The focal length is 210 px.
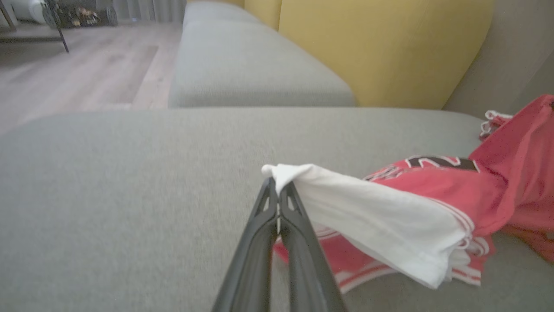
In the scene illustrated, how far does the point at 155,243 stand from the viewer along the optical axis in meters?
0.178

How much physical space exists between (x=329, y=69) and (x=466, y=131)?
1.674 feet

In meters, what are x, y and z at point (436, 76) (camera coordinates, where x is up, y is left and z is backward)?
(0.275, -0.490, -0.632)

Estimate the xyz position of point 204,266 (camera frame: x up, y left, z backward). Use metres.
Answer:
(-0.082, 0.059, -0.170)

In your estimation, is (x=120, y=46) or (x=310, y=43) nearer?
(x=310, y=43)

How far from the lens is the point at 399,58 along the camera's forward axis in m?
0.594

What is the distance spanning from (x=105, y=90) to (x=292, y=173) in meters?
1.511

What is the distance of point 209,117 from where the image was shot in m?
0.352

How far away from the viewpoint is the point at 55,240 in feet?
0.554

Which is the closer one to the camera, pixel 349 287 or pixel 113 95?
pixel 349 287

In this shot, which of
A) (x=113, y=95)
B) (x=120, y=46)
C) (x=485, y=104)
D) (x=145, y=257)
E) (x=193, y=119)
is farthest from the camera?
(x=120, y=46)

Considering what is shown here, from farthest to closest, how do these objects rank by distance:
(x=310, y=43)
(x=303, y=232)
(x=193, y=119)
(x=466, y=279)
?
(x=310, y=43) > (x=193, y=119) > (x=466, y=279) > (x=303, y=232)

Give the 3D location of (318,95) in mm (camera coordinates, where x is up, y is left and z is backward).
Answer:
(210, -125, -632)

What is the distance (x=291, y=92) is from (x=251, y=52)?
0.829 feet

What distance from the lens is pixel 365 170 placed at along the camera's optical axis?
280 mm

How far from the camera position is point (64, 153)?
0.817 feet

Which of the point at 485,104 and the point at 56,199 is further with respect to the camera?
the point at 485,104

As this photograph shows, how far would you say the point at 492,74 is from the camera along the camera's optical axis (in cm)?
62.0

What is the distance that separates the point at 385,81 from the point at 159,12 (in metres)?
3.534

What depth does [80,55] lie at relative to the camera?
1.549 m

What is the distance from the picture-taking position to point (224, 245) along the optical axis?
0.602ft

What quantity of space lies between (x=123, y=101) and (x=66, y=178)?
1120mm

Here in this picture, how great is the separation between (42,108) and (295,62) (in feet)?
4.014
